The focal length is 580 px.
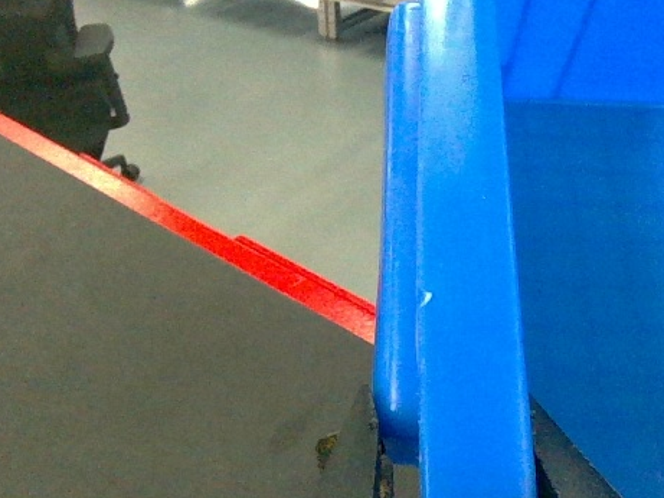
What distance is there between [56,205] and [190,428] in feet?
1.241

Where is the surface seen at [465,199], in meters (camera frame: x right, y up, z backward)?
(0.021, 0.008, -0.090)

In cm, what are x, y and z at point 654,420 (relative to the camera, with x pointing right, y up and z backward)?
(13.1, -7.0, -22.3)

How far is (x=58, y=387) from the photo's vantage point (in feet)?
1.490

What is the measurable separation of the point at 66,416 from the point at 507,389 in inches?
16.77

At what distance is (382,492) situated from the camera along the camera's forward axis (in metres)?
0.086

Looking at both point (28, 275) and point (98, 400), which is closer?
point (98, 400)

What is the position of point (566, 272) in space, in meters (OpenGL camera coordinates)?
(0.106, -0.011, -0.255)

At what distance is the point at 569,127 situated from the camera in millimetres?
289

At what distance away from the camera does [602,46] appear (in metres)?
0.264

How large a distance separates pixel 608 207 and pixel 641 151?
39 millimetres

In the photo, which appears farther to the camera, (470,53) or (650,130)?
(650,130)

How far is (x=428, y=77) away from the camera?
0.356 feet

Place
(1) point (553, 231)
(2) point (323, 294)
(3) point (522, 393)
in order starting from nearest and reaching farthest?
(3) point (522, 393) < (1) point (553, 231) < (2) point (323, 294)

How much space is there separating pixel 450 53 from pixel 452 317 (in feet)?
0.187

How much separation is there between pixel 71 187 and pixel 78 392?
33.3 centimetres

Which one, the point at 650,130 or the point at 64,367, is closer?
the point at 650,130

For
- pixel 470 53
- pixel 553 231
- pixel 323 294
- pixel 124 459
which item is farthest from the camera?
pixel 323 294

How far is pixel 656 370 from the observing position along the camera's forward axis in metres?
0.233

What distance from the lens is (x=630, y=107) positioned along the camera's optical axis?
0.963ft

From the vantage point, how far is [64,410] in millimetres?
434

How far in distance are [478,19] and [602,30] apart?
0.576 feet

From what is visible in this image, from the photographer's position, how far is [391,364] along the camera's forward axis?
3.43 inches
